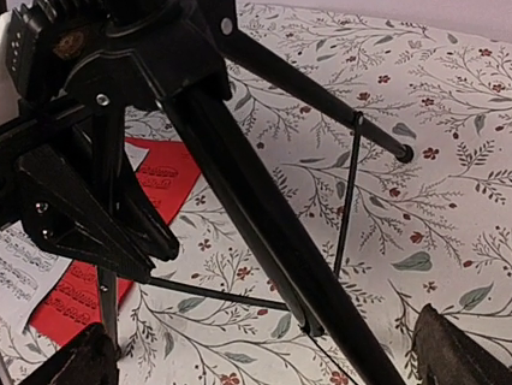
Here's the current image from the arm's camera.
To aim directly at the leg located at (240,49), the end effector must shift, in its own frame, up.
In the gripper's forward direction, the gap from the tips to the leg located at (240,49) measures 9.7 centimetres.
